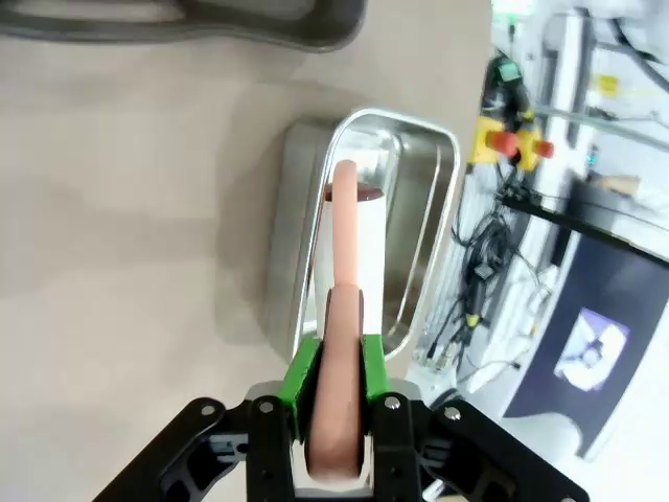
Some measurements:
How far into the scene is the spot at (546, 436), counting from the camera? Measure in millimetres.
~502 millimetres
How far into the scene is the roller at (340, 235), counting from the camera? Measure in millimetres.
~182 millimetres
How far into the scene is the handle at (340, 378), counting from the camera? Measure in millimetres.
~127 millimetres
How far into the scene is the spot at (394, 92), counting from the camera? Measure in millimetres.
~273 millimetres
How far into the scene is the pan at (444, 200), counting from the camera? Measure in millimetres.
~274 millimetres
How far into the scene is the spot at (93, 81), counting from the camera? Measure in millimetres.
~140 millimetres
